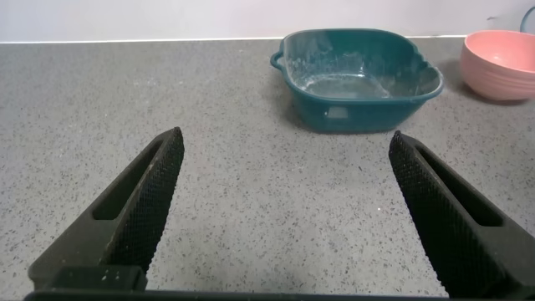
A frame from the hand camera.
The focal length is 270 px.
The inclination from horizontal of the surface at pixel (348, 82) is 8°.
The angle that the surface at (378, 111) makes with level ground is 75°.
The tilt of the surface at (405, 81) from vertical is 15°.
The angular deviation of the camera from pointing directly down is 44°.
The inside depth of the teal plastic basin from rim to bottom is 0.07 m.
